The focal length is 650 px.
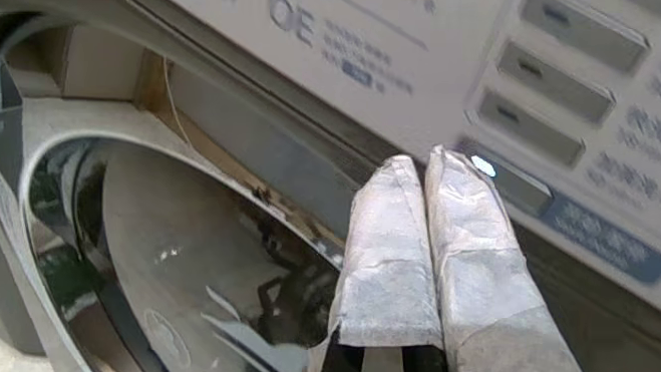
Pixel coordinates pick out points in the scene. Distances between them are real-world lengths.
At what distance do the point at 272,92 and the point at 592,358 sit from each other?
0.135 metres

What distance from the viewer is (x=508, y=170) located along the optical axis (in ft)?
0.572

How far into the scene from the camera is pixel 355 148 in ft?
0.686

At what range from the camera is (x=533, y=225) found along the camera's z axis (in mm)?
182

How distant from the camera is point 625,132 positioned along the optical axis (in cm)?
14.6

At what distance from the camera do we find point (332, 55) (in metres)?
0.187

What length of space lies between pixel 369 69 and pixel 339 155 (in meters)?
0.043

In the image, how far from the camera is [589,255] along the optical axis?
6.94 inches

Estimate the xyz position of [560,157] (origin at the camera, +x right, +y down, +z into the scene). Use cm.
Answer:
(5.8, -0.7, 16.1)

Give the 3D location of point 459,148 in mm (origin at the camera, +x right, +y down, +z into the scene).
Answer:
(36, -10, 179)

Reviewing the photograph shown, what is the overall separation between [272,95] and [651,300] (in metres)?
0.131

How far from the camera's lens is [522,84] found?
0.508 feet

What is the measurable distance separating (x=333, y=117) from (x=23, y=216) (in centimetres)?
37.1

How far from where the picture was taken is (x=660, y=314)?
17.5 cm

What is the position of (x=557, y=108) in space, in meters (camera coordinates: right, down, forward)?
(0.055, -0.019, 0.153)

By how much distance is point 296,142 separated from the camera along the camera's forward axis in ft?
0.780

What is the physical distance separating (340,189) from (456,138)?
70mm

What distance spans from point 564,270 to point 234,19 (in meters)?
0.125
